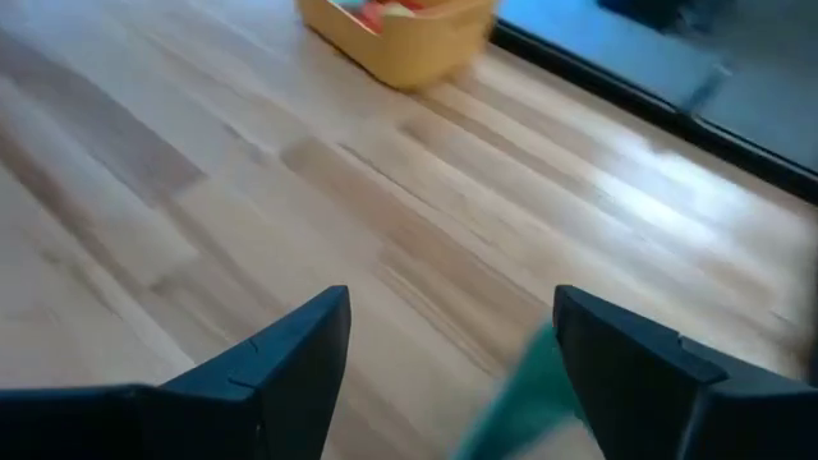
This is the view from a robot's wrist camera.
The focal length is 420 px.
> Need to align with the yellow bin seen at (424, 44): what's my horizontal and vertical correction? (Unit: cm)
0.5 left, 8.1 up
> How far is the yellow bin in front of your fingers, counting only the gripper's forward direction? (Unit: cm) Leave out the unit.
28.3
